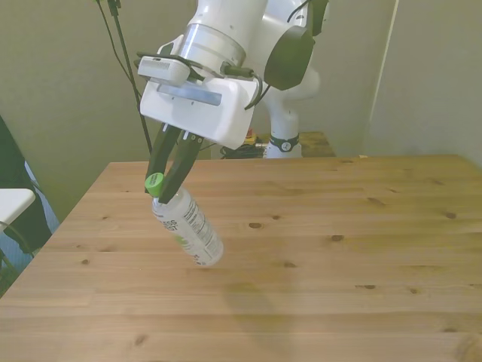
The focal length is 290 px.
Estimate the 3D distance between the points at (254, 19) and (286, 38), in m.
0.074
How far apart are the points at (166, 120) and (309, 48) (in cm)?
24.0
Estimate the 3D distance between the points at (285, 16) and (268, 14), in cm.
14.6
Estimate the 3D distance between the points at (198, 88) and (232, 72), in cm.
4.9
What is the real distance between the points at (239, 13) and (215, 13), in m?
0.029
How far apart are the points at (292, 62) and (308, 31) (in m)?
0.056
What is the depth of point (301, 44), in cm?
42.9
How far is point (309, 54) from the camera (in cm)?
44.5
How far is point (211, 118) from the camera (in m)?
0.345
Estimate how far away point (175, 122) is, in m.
0.387
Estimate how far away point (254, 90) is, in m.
0.333
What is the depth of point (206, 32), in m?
0.351
